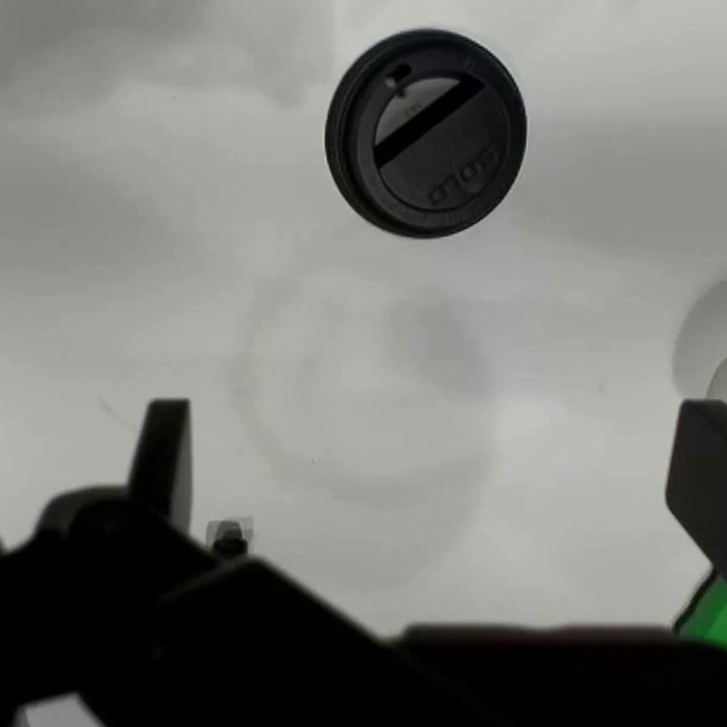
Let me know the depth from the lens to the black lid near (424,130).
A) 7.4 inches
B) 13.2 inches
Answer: B
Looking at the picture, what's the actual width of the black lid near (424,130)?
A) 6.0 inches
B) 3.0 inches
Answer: B
